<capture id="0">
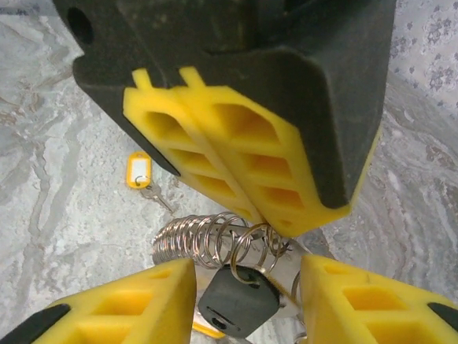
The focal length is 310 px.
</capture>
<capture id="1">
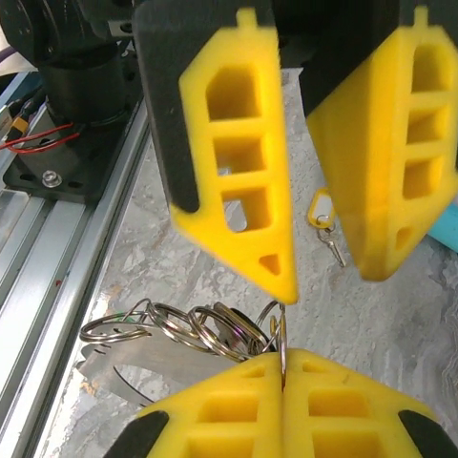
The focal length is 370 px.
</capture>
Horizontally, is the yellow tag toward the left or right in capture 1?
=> right
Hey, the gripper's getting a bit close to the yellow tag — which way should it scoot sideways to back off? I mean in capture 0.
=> right
